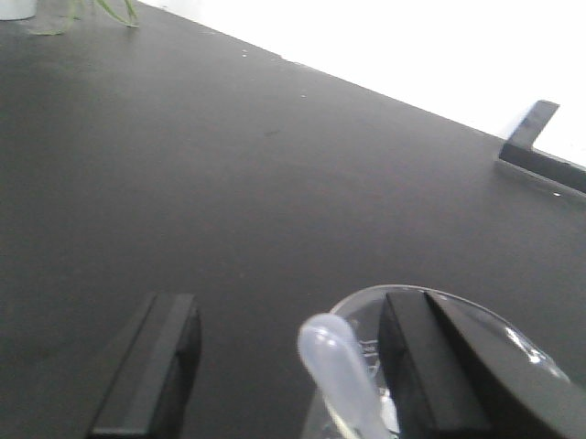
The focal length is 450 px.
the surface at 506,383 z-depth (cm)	7
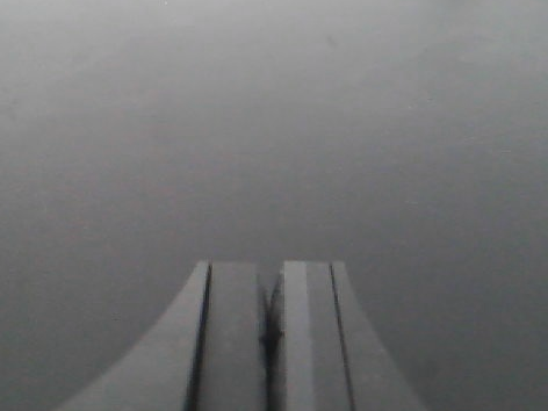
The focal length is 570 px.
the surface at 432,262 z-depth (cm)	30
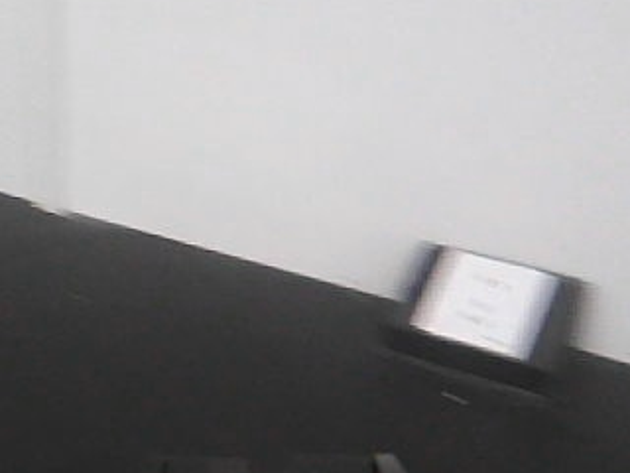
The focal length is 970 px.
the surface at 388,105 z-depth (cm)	84
